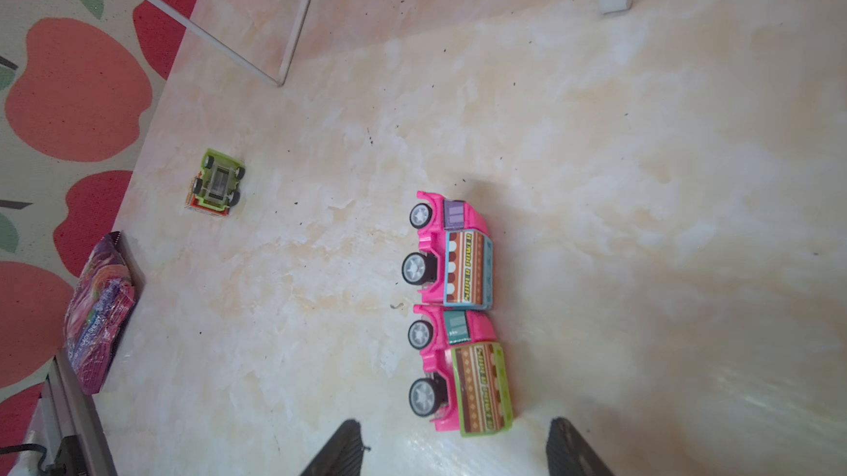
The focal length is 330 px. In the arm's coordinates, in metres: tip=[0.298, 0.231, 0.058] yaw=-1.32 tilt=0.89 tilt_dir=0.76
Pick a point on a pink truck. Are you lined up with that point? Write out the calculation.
Pink truck: pixel (463, 392)
Where the gripper would land, going straight down: (487, 425)
Offset right in the image: about -0.009 m
Offset up in the image: about 0.010 m
Image right, in the arm's axes = (cos(yaw), sin(yaw)) = (cos(-1.32), sin(-1.32)) = (0.248, -0.969)
Image up, in the arm's axes = (-sin(yaw), cos(yaw)) = (0.969, 0.248)
Move = offset right * image right + offset up * image up = -0.009 * (0.248, -0.969) + 0.010 * (0.969, 0.248) = (0.007, 0.011) m
New position = tip + move = (0.298, 0.231) + (0.007, 0.011) = (0.305, 0.242) m
Distance to move = sqrt(0.007^2 + 0.011^2) = 0.013 m
Lined up (within 0.02 m)? 0.013 < 0.02, so yes
